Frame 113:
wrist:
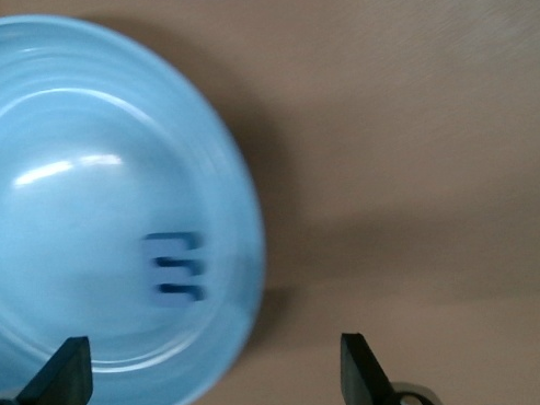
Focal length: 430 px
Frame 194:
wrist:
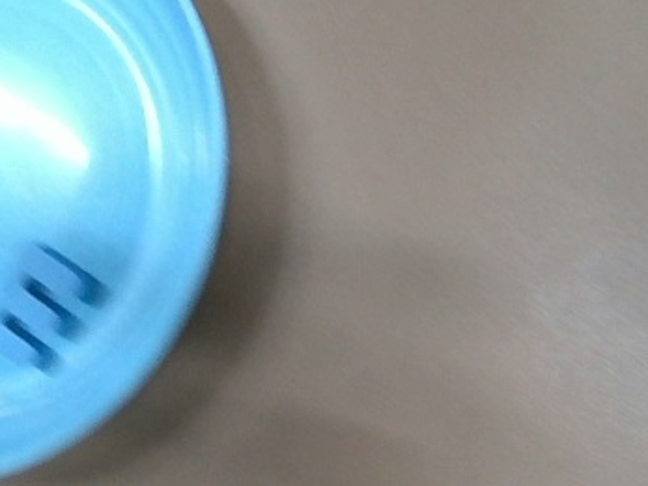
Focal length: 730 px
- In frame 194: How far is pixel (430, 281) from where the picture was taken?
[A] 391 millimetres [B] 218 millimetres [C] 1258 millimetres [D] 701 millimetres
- B
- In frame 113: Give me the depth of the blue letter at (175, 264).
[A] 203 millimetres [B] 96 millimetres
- A
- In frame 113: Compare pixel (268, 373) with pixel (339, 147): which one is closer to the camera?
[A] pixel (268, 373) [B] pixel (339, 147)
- B
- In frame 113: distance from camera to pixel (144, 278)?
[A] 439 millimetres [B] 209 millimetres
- B
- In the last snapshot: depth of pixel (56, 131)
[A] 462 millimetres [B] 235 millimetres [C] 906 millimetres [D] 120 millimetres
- B
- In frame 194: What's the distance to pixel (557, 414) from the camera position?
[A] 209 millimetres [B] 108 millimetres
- A
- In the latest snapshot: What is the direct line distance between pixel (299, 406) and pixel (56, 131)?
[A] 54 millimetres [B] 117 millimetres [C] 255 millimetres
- B
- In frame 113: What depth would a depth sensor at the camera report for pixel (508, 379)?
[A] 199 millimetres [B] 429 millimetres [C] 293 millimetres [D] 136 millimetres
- A
